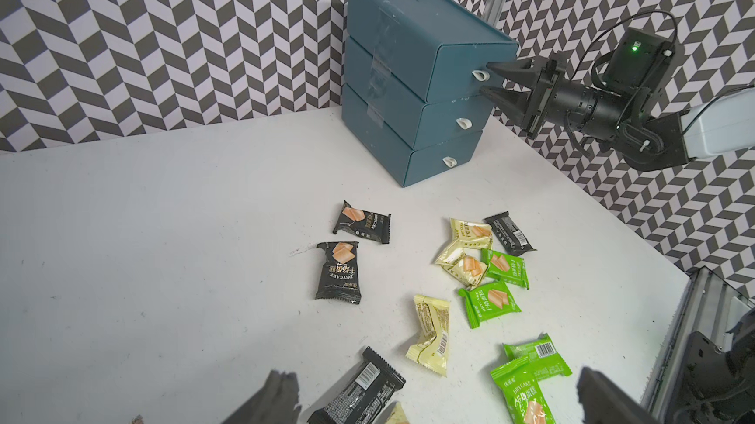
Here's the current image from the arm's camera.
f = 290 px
**Question:** With respect to the picture, does the drawer at column 426, row 38 head down or up to reach the black packet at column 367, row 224?
**Answer:** Down

**Question:** Looking at this shot, is the black packet on the right side of the fingertips?
**Answer:** No

**Question:** If the drawer at column 426, row 38 is moved to line up with the still gripper, must that move be to the right?
**Answer:** No

